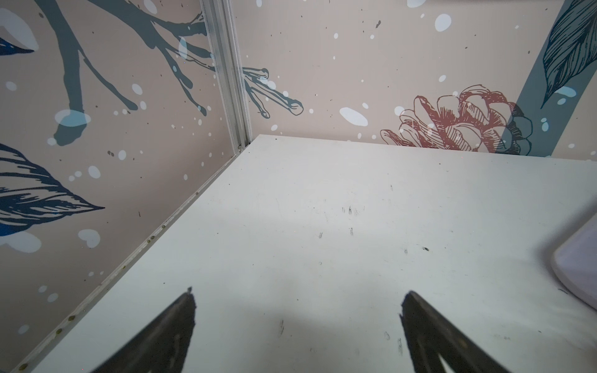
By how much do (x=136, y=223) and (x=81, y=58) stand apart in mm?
206

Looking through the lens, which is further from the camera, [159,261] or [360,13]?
[360,13]

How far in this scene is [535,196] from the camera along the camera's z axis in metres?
0.30

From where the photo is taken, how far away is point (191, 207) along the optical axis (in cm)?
31.6

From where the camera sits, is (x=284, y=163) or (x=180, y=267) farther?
(x=284, y=163)

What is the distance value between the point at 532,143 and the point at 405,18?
1.064ft

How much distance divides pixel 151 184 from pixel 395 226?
1.206 feet

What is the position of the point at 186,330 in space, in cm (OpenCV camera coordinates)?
(-4.6, 5.8, 8.8)

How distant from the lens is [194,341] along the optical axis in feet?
0.59

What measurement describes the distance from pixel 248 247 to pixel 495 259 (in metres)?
0.28

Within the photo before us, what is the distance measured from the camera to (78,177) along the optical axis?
24.4 centimetres

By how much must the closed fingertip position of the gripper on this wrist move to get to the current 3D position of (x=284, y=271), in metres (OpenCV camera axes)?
(-0.014, 0.040, 0.133)

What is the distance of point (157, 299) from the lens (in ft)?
0.69

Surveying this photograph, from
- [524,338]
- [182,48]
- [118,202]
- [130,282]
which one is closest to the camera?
[524,338]

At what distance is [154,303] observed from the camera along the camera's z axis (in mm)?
206

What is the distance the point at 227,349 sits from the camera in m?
0.17

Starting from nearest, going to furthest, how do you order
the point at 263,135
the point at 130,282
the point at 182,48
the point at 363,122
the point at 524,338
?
the point at 524,338 < the point at 130,282 < the point at 182,48 < the point at 363,122 < the point at 263,135

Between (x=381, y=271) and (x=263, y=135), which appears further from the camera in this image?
(x=263, y=135)

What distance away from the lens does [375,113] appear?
1.457 feet

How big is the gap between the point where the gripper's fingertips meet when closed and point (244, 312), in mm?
130

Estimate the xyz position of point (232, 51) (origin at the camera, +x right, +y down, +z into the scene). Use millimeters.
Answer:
(-136, -255, 442)

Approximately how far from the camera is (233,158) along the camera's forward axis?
1.767 feet

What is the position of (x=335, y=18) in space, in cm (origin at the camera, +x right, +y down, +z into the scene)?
(6.9, -27.9, 38.3)

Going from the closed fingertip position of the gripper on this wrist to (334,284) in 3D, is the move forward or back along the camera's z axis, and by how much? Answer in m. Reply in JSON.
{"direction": "forward", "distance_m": 0.119}

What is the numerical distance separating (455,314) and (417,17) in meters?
0.41

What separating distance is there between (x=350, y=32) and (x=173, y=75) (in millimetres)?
321

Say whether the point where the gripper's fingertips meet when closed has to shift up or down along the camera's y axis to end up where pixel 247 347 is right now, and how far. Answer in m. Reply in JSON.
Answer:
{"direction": "down", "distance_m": 0.079}
